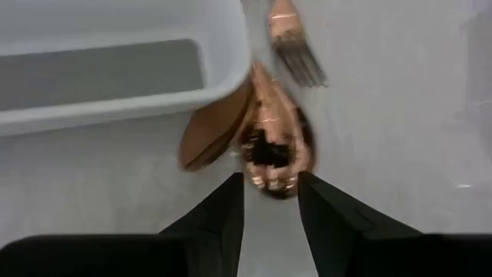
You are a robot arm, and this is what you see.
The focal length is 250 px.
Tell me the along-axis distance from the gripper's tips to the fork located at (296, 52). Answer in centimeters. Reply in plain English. The forward offset of the fork located at (296, 52) from the gripper's fingertips along the gripper's axis is 6.4 centimeters.
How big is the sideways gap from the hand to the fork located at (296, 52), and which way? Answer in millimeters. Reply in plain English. For the fingers to line up with the fork located at (296, 52), the hand should shift 20 millimeters to the right.
